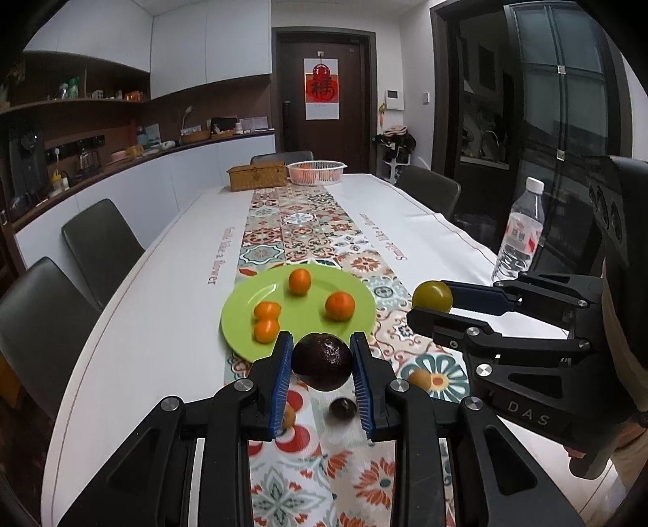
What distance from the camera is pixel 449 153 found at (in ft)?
5.519

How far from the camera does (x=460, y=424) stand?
6.1 cm

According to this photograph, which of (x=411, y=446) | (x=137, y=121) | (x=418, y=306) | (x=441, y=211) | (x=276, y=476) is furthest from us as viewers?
(x=137, y=121)

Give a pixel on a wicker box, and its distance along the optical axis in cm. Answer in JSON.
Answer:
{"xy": [255, 175], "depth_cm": 98.6}

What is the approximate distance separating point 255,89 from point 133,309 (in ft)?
6.978

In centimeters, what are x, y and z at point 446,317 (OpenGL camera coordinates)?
(6.8, -2.3, -12.3)

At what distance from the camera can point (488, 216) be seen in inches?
82.89

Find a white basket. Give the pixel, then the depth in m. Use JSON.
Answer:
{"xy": [315, 172], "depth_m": 0.968}

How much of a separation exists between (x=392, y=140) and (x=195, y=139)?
1.710m

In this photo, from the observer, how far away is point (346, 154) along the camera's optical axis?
91.83 inches

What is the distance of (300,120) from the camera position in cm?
206.5

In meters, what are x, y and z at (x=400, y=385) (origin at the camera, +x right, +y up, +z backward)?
(0.028, -0.038, -0.078)

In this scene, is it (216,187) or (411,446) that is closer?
(411,446)

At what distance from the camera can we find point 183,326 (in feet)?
1.122

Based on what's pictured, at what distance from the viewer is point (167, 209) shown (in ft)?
5.174

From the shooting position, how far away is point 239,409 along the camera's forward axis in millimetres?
69

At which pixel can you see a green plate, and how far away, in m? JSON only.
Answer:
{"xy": [355, 319], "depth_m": 0.331}

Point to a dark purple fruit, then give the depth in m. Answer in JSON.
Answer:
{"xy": [322, 361], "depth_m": 0.105}

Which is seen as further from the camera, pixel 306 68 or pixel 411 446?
pixel 306 68

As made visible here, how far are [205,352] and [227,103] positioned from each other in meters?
2.206

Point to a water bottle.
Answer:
(518,236)

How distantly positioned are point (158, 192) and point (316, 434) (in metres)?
1.815
